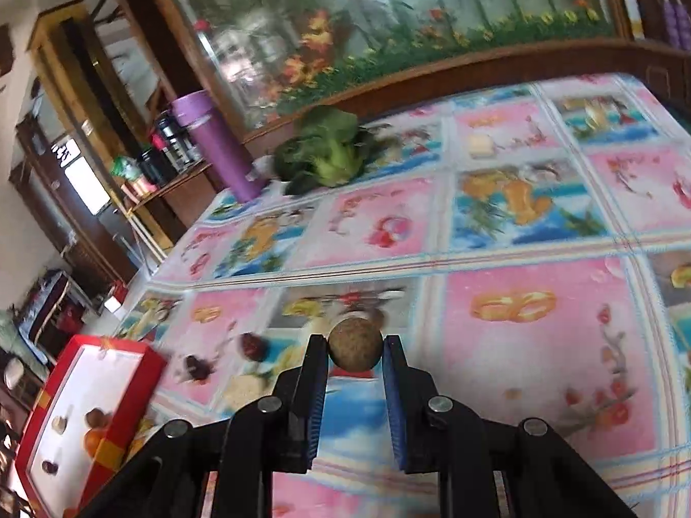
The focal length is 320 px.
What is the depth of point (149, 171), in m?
1.444
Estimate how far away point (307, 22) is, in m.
0.994
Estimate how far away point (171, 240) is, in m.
1.979
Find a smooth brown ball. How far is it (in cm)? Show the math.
Location: (356, 342)
Edges: (352, 317), (359, 371)
Size in the image = sqrt((359 - 352)^2 + (371 - 317)^2) = 54 px
Actual size: about 2.1 cm
Depth = focal length * actual size / size in the image = 320 * 2.1 / 54 = 12.4 cm
